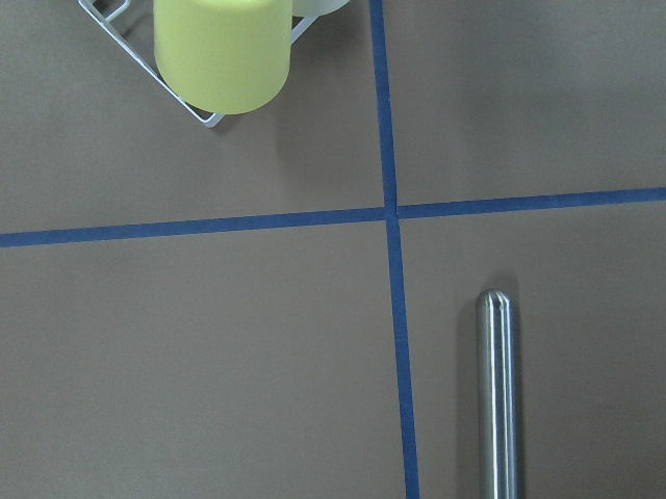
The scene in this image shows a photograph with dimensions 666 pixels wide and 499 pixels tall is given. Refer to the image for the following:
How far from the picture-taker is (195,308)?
353 millimetres

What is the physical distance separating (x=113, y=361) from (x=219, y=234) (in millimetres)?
120

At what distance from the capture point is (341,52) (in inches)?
14.04

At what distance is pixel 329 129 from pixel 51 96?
0.676 ft

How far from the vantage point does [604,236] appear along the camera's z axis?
35.4 centimetres

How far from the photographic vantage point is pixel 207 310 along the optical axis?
1.157 ft

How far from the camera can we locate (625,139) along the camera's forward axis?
1.167 ft

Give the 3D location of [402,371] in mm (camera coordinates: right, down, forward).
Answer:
(50, 87, 352)

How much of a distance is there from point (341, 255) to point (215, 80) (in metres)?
0.157

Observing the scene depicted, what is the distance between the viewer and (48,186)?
0.354 m

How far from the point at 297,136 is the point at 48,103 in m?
0.185

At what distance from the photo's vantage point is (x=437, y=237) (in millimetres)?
354

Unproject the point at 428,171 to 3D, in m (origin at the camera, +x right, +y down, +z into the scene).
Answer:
(0.069, -0.060, 0.355)

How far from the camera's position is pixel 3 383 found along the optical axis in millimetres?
351

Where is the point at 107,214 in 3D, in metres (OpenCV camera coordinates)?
(-0.165, -0.028, 0.354)

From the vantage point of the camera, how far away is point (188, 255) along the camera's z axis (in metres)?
0.353

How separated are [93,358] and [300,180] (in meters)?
0.199

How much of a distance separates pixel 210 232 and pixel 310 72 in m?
0.139
